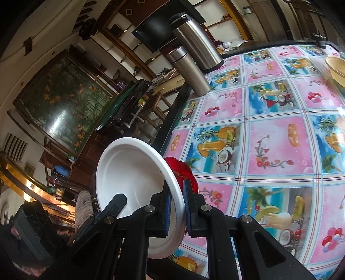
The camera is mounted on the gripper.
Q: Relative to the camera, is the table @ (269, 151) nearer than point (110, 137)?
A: Yes.
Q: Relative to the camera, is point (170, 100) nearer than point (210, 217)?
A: No.
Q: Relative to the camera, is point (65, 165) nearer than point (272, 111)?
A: No.
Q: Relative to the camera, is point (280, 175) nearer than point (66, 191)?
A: Yes.
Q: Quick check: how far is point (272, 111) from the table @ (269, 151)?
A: Approximately 10 centimeters.
